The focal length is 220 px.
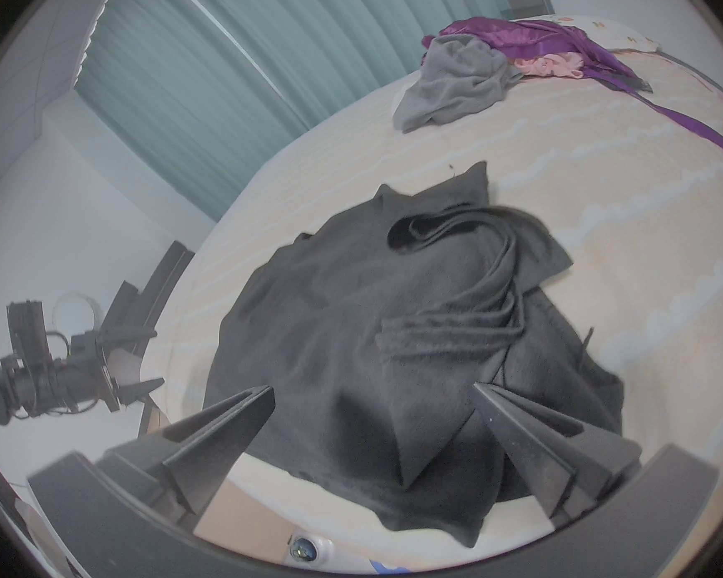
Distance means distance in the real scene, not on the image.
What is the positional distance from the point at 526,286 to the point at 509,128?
8.41 inches

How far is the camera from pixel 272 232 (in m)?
0.366

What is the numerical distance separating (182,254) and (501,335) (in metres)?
2.661

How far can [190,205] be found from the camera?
6.286 feet

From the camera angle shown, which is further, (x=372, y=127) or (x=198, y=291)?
(x=198, y=291)

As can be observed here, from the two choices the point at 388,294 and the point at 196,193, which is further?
the point at 196,193

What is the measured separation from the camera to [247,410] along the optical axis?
7.2cm

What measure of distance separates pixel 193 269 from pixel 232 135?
1.431m

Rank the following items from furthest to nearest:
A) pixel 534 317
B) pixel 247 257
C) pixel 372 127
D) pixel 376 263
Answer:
pixel 372 127 > pixel 247 257 > pixel 376 263 > pixel 534 317

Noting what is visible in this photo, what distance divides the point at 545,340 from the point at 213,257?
71.1 cm

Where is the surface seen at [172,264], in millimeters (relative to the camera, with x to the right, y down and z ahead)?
(-1924, -241, 1765)

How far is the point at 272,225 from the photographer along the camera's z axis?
38.9 centimetres

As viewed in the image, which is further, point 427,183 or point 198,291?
point 198,291

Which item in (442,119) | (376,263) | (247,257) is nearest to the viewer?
(376,263)

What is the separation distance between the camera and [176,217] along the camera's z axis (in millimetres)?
1793

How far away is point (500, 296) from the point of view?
0.100m

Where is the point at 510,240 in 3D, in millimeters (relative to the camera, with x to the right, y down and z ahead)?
(85, -28, 106)

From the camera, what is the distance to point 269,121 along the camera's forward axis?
1.270 meters

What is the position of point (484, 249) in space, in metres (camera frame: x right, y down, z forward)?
(0.073, -0.023, 0.115)

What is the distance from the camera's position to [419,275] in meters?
0.124

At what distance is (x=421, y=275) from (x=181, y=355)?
471 mm

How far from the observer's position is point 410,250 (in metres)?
0.139

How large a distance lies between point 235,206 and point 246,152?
1.064m
